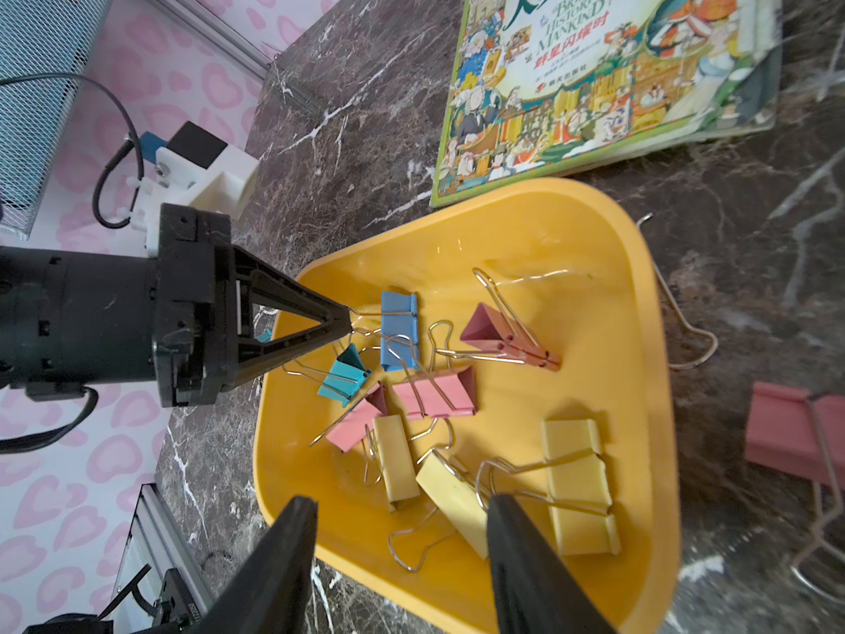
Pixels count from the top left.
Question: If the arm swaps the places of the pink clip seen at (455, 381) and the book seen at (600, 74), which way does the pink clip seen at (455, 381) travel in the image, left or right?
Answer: right

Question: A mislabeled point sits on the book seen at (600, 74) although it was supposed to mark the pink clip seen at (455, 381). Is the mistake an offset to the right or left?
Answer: right

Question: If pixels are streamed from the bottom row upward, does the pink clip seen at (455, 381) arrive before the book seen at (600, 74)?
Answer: yes

